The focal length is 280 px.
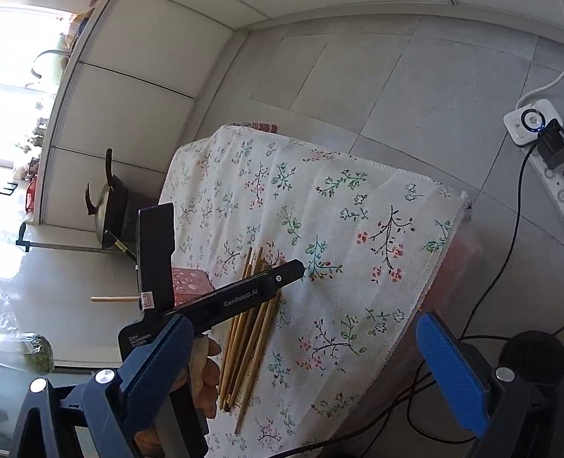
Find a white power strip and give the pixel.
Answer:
(563, 196)

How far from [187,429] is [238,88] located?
1203mm

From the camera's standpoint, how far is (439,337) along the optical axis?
0.273 ft

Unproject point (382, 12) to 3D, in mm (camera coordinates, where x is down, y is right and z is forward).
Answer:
(-588, 253, 545)

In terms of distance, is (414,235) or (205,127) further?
(205,127)

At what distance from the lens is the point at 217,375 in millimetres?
204

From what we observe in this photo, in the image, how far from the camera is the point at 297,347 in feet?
0.864

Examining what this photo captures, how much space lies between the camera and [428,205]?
194 mm

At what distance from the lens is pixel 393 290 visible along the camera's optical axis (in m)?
0.197

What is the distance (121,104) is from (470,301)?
4.639 feet

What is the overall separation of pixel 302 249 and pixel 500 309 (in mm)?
325

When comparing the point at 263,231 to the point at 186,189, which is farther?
the point at 186,189

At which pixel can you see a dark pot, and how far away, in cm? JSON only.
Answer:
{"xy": [111, 208], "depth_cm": 98.0}

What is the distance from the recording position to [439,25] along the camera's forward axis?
432mm

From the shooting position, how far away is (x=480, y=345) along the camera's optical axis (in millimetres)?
325

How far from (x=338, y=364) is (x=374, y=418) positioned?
34.6 centimetres

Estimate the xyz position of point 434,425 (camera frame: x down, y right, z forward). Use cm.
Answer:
(34.6, 26.0, 34.3)

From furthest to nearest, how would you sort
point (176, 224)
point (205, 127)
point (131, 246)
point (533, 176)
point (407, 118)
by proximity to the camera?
point (205, 127), point (131, 246), point (176, 224), point (407, 118), point (533, 176)

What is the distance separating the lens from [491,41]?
339mm
